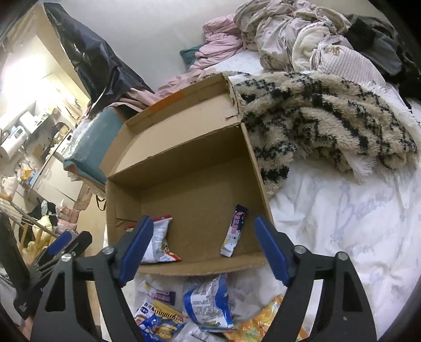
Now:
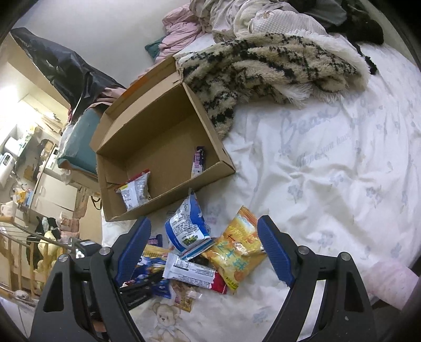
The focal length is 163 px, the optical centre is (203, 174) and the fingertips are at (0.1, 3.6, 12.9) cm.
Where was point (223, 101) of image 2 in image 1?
[281, 156]
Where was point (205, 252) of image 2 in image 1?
[229, 334]
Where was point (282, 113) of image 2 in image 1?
[342, 186]
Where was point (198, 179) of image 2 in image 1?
[234, 260]
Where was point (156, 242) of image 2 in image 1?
[168, 299]
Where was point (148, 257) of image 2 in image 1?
[157, 317]
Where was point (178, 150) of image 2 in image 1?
[212, 201]
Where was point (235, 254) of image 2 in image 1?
out of view
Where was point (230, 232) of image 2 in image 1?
[262, 321]
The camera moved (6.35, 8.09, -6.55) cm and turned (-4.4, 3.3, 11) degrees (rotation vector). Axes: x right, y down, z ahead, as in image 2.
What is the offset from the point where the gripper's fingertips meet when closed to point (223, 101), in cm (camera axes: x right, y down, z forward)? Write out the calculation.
Same point in image 1: (281, 156)
Lens distortion: too large to triangulate
Depth by eye ≈ 31.6 cm
Right of the camera ≈ 4.1 cm
Down from the camera ≈ -15.4 cm
Offset = (right, down, depth) - fingertips = (4.1, -15.4, 31.6) - (0.1, 3.6, 12.9) = (4.0, -19.0, 18.7) cm
Between the fingers? no
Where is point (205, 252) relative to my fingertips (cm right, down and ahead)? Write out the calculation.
Same point in image 1: (229, 334)
Lens distortion: too large to triangulate
Depth by eye ≈ 22.1 cm
Right of the camera ≈ 0.3 cm
Down from the camera ≈ 11.6 cm
Offset = (right, down, depth) - fingertips = (0.3, 11.6, 22.1) - (0.1, 3.6, 12.9) = (0.2, 8.0, 9.2) cm
Between the fingers? no
